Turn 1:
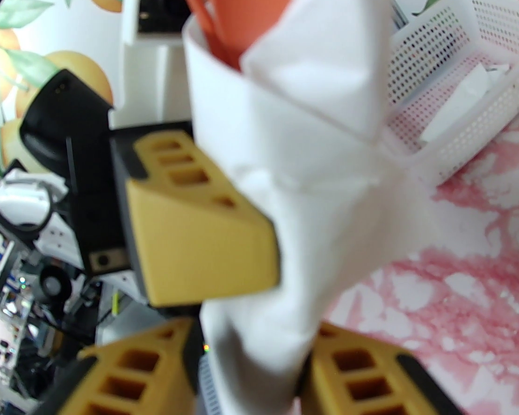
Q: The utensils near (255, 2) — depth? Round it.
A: 5 cm
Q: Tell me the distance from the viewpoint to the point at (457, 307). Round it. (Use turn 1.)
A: 26 cm
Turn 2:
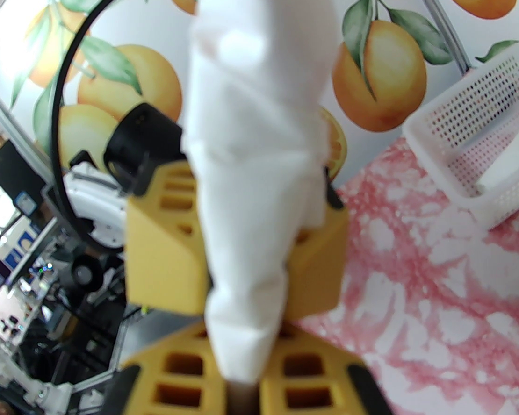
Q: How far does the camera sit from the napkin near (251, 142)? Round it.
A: 5 cm
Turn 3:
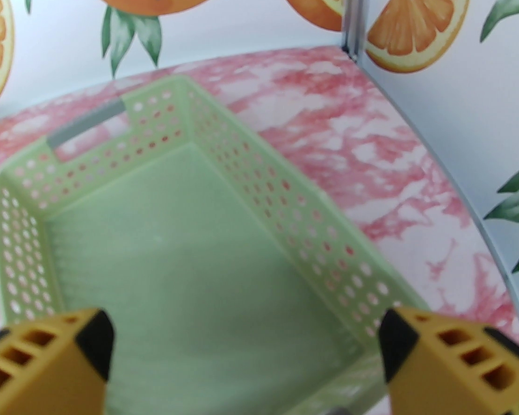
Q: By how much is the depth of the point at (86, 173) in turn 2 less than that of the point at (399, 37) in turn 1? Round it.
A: 6 cm
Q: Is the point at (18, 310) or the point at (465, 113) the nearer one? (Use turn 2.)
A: the point at (465, 113)
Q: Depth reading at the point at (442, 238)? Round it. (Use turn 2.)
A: 40 cm
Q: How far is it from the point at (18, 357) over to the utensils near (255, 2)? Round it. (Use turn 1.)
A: 400 cm
